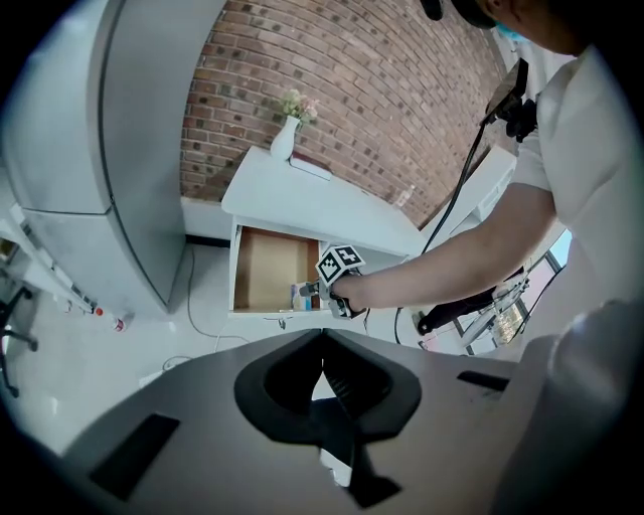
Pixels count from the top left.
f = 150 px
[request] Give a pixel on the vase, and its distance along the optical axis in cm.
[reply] (286, 136), 59.6 centimeters
